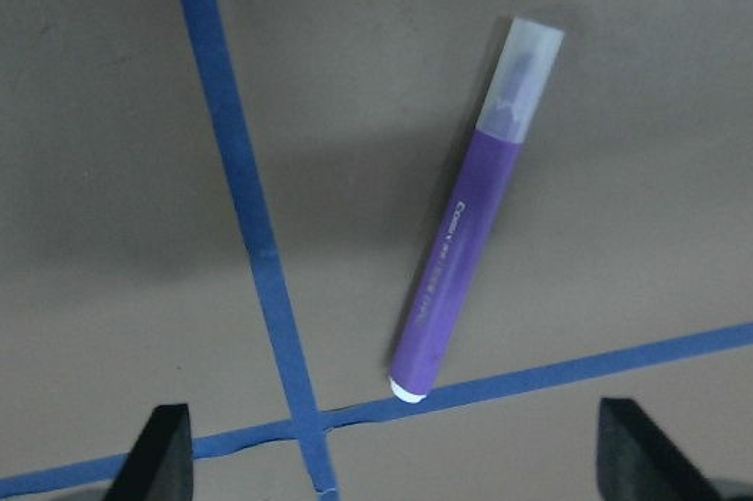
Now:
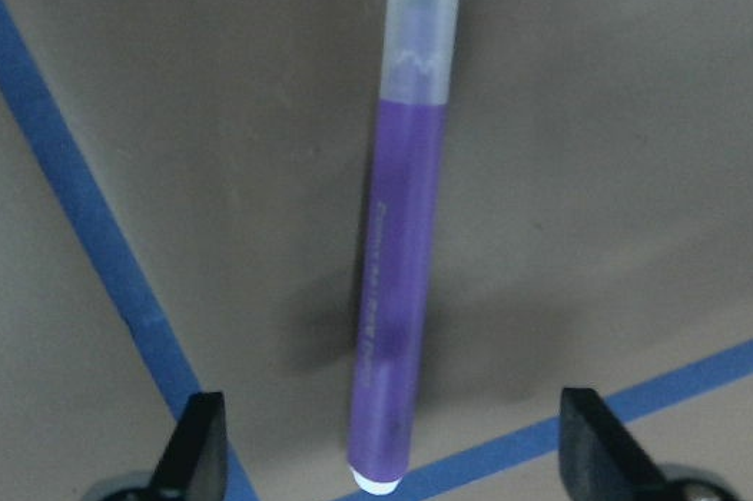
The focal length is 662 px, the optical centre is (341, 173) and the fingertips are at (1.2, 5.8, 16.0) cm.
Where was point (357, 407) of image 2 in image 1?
[407, 340]
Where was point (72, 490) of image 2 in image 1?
[177, 367]
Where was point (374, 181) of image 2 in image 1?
[457, 185]
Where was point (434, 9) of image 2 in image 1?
[531, 76]
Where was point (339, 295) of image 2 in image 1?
[405, 255]
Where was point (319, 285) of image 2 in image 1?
[393, 246]
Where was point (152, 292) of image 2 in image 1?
[272, 233]
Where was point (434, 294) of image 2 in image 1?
[481, 270]
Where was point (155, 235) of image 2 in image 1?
[283, 194]
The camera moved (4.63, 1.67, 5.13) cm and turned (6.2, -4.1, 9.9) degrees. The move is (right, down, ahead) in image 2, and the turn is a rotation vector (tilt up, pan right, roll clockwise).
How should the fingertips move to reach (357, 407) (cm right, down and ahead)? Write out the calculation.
In image 1: (407, 340)
Lens distortion: small
With the camera's turn undone = (407, 340) rotated by (-6.2, 4.1, -9.9) degrees = (494, 402)
Shift in x = 494 - 357 = 137 px
Pixels from centre = 494 - 341 = 153 px
Depth = (focal length · move right - pixels from centre · move ahead) / shift = (662 · 4.63 - 153 · 5.13) / 137 = (3065.06 - 784.89) / 137 = 2280.17 / 137 = 16.6 cm
Right of the camera = (x - centre x) · depth / focal length = (357 - 341) · 16.6 / 662 = 0.4 cm
Down from the camera = (y - centre y) · depth / focal length = (407 - 173) · 16.6 / 662 = 5.9 cm
From the fingertips = (right, down, depth) - fingertips = (0.4, 5.9, 16.6) - (1.2, 5.8, 16.0) = (-0.8, 0.1, 0.6) cm
Between the fingers? maybe
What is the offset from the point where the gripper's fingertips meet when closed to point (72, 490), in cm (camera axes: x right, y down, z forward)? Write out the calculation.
In image 1: (177, 367)
Lens distortion: small
With the camera's turn undone = (177, 367) rotated by (-6.2, 4.1, -9.9) degrees = (263, 466)
Shift in x = 263 - 72 = 191 px
Pixels from centre = 263 - 341 = -78 px
Depth = (focal length · move right - pixels from centre · move ahead) / shift = (662 · 4.63 - (-78) · 5.13) / 191 = (3065.06 - (-400.14)) / 191 = 3465.2 / 191 = 18.1 cm
Right of the camera = (x - centre x) · depth / focal length = (72 - 341) · 18.1 / 662 = -7.4 cm
Down from the camera = (y - centre y) · depth / focal length = (490 - 173) · 18.1 / 662 = 8.7 cm
From the fingertips = (right, down, depth) - fingertips = (-7.4, 8.7, 18.1) - (1.2, 5.8, 16.0) = (-8.6, 2.9, 2.1) cm
Between the fingers? no
